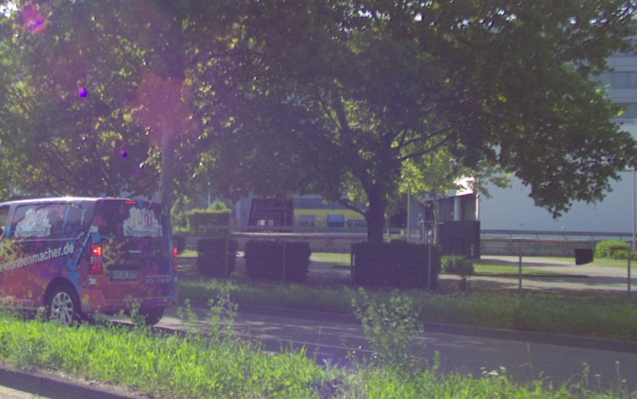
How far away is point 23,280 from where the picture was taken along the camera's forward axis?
1020 centimetres

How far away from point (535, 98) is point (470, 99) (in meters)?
1.62

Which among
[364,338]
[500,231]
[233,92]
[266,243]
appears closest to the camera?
[364,338]

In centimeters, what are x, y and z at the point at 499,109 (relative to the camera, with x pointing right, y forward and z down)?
(544, 2463, -270)

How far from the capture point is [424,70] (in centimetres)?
1878

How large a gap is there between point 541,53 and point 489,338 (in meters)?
11.2

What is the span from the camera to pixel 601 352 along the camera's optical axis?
11037 millimetres

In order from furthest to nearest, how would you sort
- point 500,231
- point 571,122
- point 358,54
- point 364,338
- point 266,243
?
point 500,231, point 266,243, point 571,122, point 358,54, point 364,338

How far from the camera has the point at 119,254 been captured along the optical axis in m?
9.22

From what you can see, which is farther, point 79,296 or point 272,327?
point 272,327

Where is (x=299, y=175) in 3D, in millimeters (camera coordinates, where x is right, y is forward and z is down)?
(-846, 30602, -951)

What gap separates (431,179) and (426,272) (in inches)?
606

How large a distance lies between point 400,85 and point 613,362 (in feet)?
29.8

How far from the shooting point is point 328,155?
81.7 ft

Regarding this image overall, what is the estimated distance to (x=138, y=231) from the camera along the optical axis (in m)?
9.34

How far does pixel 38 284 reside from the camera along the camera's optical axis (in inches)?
393

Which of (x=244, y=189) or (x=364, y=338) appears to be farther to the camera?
(x=244, y=189)

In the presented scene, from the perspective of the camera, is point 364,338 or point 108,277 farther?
point 364,338

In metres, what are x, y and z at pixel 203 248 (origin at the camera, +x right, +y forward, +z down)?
(-1.66, 10.54, 0.70)

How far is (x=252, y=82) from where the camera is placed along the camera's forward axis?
70.4 feet

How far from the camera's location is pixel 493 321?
40.5 ft

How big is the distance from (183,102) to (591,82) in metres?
14.1

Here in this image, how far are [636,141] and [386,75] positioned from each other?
8967 millimetres
